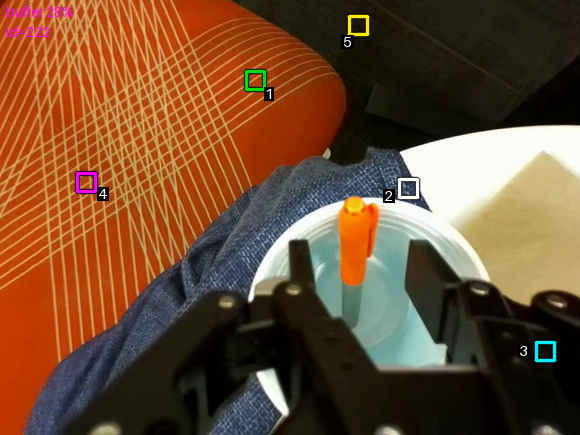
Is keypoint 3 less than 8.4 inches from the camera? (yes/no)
yes
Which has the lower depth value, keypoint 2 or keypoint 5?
keypoint 2
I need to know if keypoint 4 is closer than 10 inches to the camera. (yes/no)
no
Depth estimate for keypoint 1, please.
23.4 inches
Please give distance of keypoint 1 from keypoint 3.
21.2 inches
